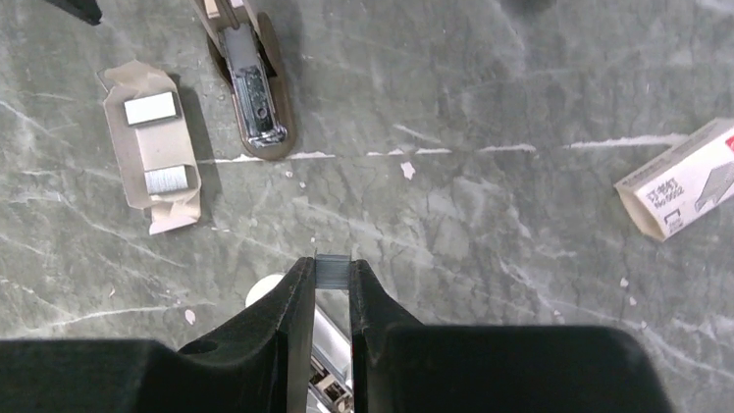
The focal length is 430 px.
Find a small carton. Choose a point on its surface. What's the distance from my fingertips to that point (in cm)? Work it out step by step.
Where the fingertips would meet: at (333, 270), depth ~ 14.9 cm
Small carton: at (705, 169), depth ~ 18.3 cm
Forward = object depth - fingertip depth = 18.3 - 14.9 = 3.4 cm
Right of the fingertips ~ 16.0 cm
Down from the fingertips ~ -3.9 cm
Total distance = sqrt(forward**2 + right**2 + down**2) = sqrt(3.4**2 + 16.0**2 + (-3.9)**2) = 16.8 cm
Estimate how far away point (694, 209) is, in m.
0.186
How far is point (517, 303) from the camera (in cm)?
21.8
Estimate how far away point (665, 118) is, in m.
0.201
